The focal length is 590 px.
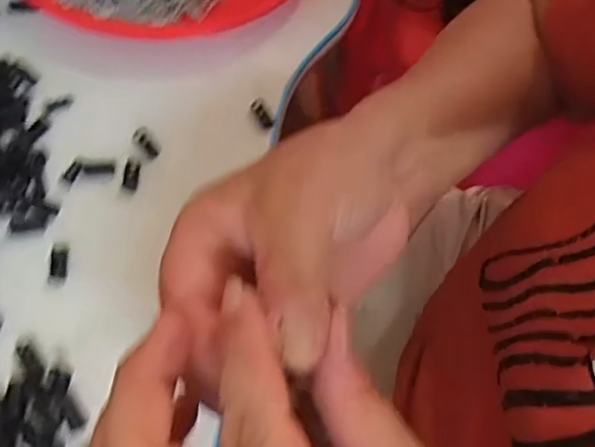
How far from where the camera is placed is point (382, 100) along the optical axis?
0.264 meters

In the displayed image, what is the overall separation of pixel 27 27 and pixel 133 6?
0.223 feet

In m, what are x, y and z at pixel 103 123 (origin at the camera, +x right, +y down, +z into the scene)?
(-0.118, -0.062, 0.366)

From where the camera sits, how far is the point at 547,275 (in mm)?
275

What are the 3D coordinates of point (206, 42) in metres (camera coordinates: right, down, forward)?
(-0.060, -0.119, 0.383)

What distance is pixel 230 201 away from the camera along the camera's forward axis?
21.2cm

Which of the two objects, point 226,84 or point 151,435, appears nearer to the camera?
point 151,435

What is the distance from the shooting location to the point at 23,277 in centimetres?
33.4

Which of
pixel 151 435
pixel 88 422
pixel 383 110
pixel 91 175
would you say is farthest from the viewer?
pixel 91 175

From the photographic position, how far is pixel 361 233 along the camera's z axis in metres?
0.215

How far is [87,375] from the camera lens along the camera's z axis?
31.8cm

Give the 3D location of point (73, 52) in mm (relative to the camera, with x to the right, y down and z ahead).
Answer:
(-142, -109, 377)

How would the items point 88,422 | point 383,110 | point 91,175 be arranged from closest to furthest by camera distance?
point 383,110, point 88,422, point 91,175

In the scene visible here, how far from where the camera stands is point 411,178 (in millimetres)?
248

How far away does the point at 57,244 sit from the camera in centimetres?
34.0

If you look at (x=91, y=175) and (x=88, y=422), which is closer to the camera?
(x=88, y=422)

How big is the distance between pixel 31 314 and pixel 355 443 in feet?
0.703

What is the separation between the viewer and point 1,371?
0.316 m

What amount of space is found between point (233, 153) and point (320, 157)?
0.160m

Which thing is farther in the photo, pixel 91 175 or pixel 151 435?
pixel 91 175

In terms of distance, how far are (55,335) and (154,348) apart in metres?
0.168

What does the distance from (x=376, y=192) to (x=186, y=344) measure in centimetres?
9.1

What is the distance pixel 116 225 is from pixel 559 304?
235 millimetres
